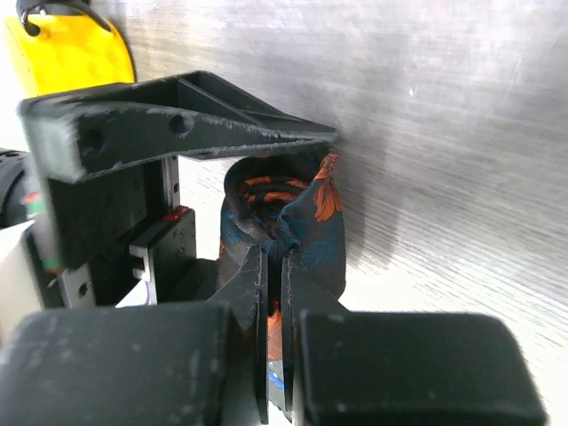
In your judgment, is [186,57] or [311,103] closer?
[311,103]

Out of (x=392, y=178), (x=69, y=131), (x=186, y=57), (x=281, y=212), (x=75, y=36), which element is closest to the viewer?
(x=69, y=131)

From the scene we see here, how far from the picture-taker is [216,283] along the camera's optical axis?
0.204 meters

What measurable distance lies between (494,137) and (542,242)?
0.042 metres

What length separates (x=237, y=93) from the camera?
0.583 ft

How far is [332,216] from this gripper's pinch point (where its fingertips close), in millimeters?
28

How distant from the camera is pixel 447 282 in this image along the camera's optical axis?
0.526 ft

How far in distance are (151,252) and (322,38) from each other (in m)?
0.133

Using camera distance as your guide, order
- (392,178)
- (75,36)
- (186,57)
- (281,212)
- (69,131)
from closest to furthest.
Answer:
(69,131) < (281,212) < (392,178) < (186,57) < (75,36)

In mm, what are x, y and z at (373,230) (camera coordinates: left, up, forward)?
(-46, -9, 182)

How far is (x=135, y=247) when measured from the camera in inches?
6.85

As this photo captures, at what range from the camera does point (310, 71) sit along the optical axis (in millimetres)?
174

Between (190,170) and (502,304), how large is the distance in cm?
26.0

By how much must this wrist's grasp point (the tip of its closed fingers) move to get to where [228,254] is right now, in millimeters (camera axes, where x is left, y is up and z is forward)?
(23, -1, 8)

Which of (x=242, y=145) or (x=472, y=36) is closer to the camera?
(x=472, y=36)

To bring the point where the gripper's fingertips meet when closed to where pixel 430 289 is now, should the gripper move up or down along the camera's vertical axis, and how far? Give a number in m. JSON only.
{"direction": "down", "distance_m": 0.020}

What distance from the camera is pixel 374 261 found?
0.189 metres

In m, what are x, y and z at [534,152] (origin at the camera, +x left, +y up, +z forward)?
(-0.084, 0.020, 0.116)

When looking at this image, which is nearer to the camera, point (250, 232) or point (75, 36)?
point (250, 232)

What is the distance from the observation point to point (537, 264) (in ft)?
0.421

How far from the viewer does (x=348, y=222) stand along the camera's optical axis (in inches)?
7.60

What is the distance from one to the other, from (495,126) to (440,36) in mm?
38

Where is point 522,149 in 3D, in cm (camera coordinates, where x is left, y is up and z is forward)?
(-8.2, 2.2, 11.8)

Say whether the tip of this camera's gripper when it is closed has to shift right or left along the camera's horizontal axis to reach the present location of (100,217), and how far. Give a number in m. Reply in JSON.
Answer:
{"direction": "left", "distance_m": 0.071}

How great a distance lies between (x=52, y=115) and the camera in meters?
0.098

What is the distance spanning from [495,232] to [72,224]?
0.160 meters
